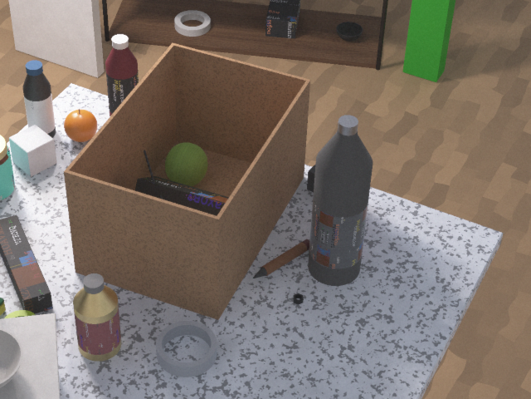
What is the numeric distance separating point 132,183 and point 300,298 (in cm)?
37.4

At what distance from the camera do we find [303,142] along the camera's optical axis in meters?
2.040

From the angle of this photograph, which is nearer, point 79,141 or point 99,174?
point 99,174

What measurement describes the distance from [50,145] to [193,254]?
0.454m

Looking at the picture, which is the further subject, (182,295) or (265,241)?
(265,241)

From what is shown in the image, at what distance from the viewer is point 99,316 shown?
171.6 cm

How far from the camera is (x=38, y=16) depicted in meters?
3.435

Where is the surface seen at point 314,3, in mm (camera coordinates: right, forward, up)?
(163, 3822, 644)

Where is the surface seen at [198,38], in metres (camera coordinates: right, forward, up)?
(-0.209, 3.626, 0.502)

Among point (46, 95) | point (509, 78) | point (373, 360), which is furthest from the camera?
point (509, 78)

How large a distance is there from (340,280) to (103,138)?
17.74 inches

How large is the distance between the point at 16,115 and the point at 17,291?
1.564 meters

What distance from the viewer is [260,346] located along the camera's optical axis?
5.951 ft

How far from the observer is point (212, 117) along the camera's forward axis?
2102 mm

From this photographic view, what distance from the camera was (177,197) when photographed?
1.890 m

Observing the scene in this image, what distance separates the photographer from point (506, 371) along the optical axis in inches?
105.74

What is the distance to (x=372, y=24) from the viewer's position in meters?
3.713
